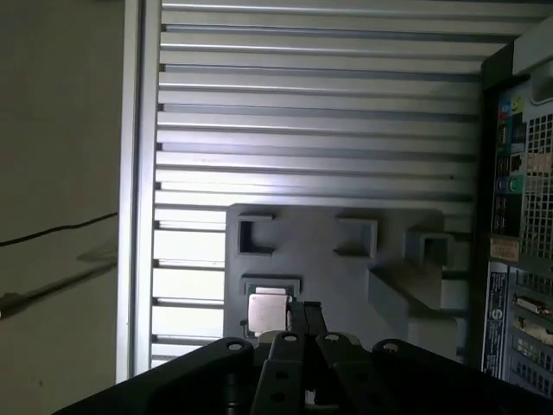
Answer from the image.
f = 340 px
Can you tell how far the cpu located at (265, 312) is from the camera? I need it in inches. A rough figure will do. Spell it out.
thirteen inches
What is the distance between the camera and the surface at (460, 110)? I need it in inches. A rough figure will do. Spell it out.
thirteen inches
How far does the camera sit from the surface at (340, 139)? I need it in inches. A rough figure will do. Spell it out.
thirteen inches
Which is nearer in depth, the surface at (114, 285) or the surface at (160, 121)?
the surface at (160, 121)
Checking: how far is the surface at (301, 347) from my camera right now? I need it in inches. A rough figure will do. Spell it out.
four inches
What's the camera depth reading for the surface at (118, 97)? I need it in inches. A rough figure will do. Spell it out.
forty-six inches
How far is the surface at (472, 118) from where the picture was taken? I need it in inches. A rough figure will do. Spell it out.
thirteen inches
How far would I have to move to get from the surface at (118, 97) to the cpu located at (265, 312) in a straight line? I need it in inches. A rough figure will do. Spell it out.
forty-four inches
